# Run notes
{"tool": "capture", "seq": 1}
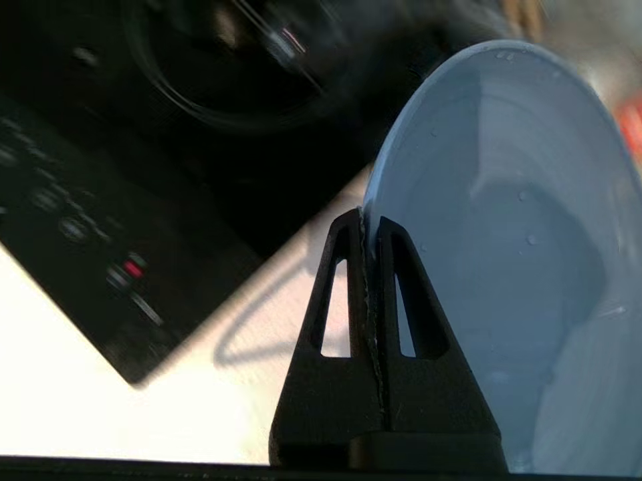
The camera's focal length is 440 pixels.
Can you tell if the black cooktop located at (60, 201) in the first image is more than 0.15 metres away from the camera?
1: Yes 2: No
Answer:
1
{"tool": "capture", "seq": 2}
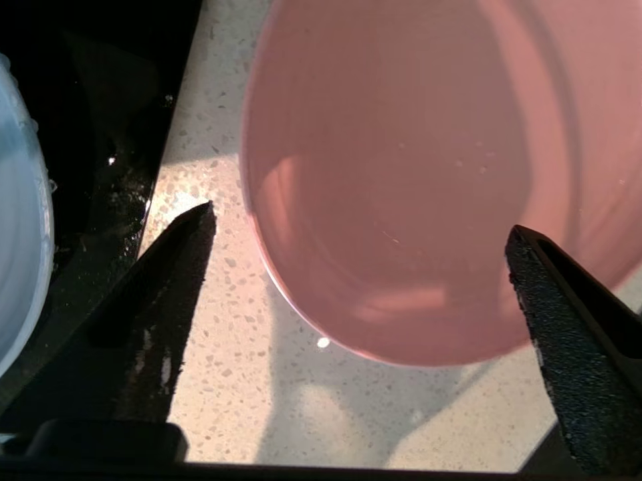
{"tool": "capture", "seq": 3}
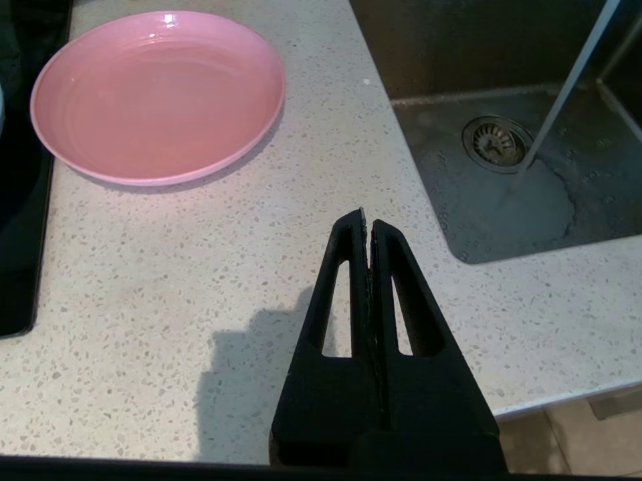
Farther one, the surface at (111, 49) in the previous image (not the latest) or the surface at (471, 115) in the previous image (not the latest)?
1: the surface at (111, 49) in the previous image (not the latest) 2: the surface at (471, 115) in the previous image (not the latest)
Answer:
2
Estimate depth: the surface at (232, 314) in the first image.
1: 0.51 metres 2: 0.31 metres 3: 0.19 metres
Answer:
2
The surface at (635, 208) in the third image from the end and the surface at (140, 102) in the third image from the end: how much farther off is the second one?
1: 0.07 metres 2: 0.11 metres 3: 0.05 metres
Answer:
2
